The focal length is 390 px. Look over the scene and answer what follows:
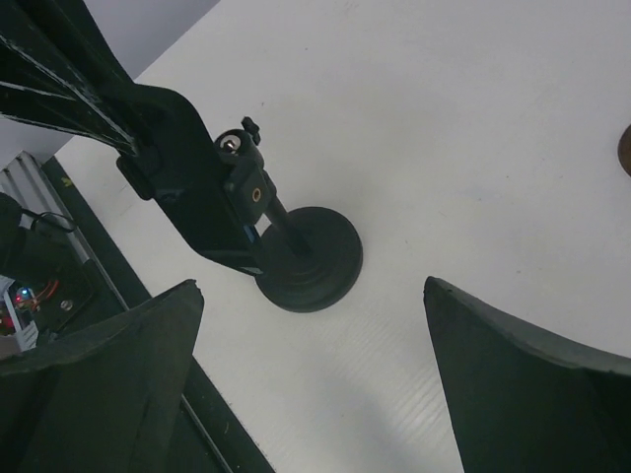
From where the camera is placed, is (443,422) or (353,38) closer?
(443,422)

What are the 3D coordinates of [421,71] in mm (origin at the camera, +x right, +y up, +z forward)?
(126, 205, 459)

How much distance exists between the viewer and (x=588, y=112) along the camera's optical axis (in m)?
0.365

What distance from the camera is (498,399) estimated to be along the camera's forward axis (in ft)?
0.293

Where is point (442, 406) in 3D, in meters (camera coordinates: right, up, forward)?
(0.097, -0.128, 0.297)

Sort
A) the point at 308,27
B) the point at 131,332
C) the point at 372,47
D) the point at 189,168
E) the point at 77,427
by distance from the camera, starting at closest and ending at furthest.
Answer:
1. the point at 77,427
2. the point at 131,332
3. the point at 189,168
4. the point at 372,47
5. the point at 308,27

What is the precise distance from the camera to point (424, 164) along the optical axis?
1.313 feet

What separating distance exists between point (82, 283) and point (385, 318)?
14.93 inches

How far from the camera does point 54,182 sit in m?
0.622

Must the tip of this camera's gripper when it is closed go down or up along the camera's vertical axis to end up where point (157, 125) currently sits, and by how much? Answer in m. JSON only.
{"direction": "up", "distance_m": 0.076}

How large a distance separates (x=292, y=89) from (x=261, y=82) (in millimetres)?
58

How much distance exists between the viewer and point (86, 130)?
0.206 metres

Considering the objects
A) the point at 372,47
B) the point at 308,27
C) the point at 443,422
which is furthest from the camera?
the point at 308,27

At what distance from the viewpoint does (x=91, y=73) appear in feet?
0.611

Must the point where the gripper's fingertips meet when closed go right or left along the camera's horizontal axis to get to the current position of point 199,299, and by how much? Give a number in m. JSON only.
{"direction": "left", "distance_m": 0.044}

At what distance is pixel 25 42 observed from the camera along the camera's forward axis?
168 mm

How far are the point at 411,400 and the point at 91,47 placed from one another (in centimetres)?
31.3

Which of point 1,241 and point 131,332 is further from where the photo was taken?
point 1,241

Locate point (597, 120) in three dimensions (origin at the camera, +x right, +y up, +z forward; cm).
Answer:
(26.5, 11.4, 35.9)

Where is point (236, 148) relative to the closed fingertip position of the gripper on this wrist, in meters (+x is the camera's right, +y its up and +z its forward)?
(-0.046, 0.072, 0.076)

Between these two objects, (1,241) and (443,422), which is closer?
(443,422)

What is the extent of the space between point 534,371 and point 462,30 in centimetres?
50.4

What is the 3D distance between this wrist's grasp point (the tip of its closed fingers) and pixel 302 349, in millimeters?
221

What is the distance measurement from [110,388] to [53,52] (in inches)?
6.55

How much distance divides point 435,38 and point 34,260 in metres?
0.565

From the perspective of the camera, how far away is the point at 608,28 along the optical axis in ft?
1.311

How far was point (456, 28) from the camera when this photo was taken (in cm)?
47.2
